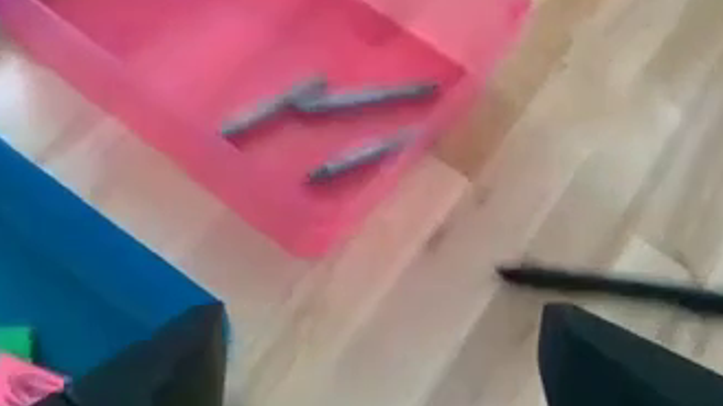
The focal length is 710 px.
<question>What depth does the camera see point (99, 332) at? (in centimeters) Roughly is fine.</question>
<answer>It's roughly 32 cm from the lens.</answer>
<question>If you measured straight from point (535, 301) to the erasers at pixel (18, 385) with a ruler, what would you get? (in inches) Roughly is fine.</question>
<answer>The distance is about 10 in.</answer>
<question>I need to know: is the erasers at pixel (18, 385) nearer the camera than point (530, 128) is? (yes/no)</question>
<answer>Yes</answer>
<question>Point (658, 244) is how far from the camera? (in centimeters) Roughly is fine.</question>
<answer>40 cm from the camera.</answer>
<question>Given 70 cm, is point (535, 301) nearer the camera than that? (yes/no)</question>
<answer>Yes</answer>
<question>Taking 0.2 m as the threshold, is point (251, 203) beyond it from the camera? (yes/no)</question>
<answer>Yes</answer>
